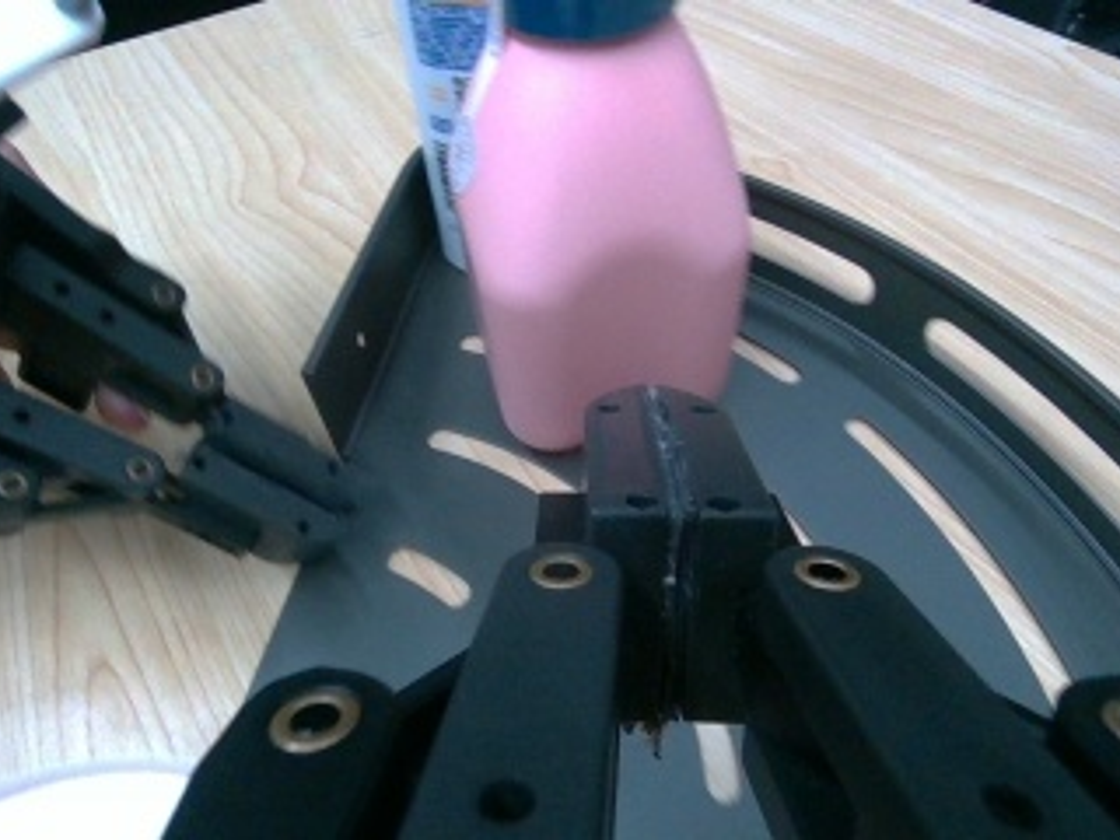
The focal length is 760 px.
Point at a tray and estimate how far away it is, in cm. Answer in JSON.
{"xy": [852, 362], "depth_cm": 23.7}
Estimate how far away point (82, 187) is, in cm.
32.2
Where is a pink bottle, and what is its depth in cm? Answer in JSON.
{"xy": [603, 229], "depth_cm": 16.0}
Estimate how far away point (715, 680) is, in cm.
7.9
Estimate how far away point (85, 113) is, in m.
0.363
